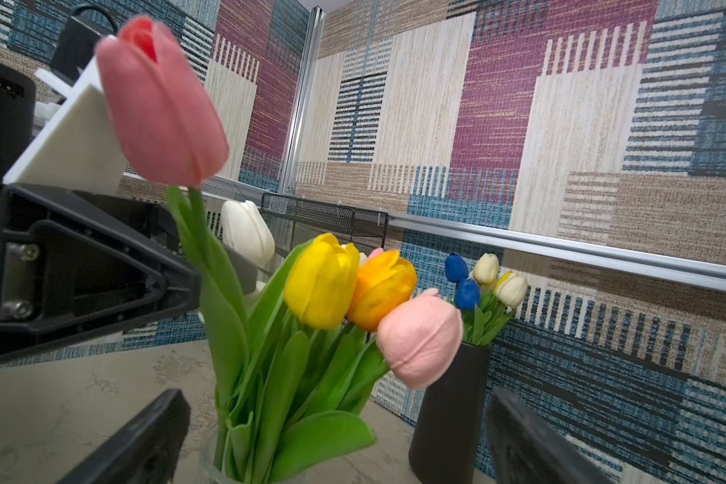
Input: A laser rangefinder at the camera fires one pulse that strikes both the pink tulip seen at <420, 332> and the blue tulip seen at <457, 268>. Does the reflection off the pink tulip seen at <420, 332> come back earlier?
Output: yes
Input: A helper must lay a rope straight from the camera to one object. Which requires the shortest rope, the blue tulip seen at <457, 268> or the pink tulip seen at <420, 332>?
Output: the pink tulip
